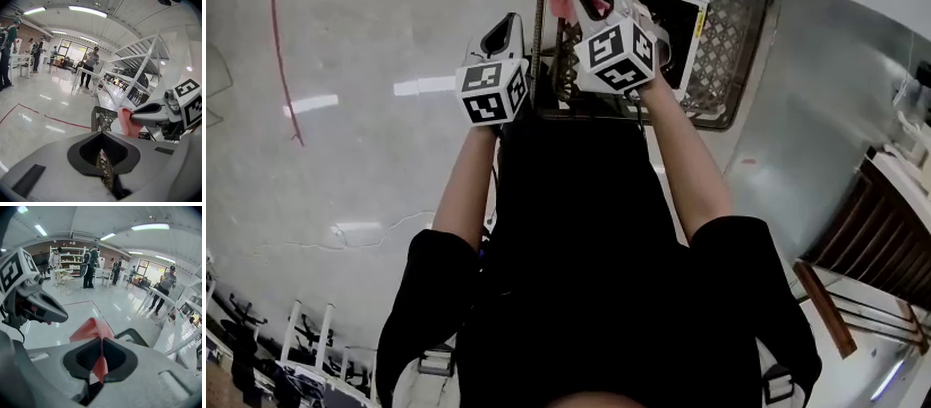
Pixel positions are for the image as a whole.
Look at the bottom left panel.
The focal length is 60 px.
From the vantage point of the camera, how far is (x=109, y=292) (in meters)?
2.361

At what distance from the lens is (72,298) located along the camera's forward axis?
168.0 centimetres

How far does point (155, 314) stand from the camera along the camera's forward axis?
1684mm

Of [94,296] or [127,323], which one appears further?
[94,296]

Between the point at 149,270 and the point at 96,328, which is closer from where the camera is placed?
the point at 96,328

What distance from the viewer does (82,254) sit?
293.2 centimetres

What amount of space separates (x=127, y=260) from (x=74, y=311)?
251.03 inches

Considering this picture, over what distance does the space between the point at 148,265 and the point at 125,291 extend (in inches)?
159.13

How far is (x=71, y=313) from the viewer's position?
122.0 cm

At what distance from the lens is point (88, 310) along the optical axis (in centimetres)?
138.6

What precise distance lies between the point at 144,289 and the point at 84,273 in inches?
189.53

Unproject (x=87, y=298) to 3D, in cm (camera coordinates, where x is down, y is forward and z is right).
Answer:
(-25.9, 178.0, -40.4)

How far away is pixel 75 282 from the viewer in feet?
9.138

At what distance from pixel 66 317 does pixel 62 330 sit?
40.10 inches

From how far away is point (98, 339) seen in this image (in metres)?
0.096

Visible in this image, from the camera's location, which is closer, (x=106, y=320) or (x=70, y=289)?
(x=106, y=320)

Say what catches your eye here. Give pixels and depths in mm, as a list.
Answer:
- cloth [90,328]: 118 mm

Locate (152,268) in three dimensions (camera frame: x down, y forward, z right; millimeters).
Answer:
(-3168, 3359, 4210)
